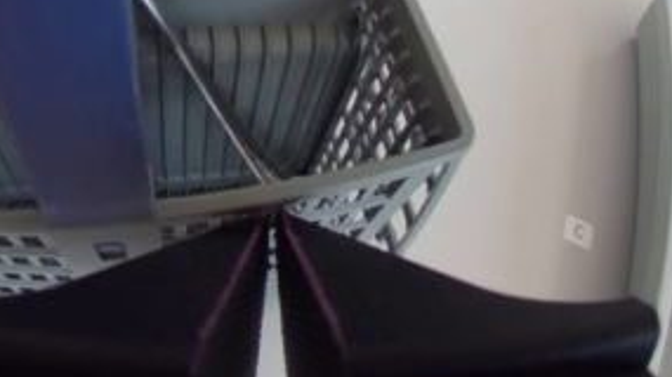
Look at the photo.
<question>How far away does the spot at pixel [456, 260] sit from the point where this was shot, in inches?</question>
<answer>9.2in</answer>
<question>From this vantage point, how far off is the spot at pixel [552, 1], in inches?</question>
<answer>13.5in</answer>
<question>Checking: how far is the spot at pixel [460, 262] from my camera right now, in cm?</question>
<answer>23.4cm</answer>
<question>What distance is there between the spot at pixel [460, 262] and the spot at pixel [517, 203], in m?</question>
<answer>0.047m</answer>
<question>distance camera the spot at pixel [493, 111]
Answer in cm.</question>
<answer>27.9cm</answer>
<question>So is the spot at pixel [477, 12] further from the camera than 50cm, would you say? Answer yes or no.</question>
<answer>no</answer>
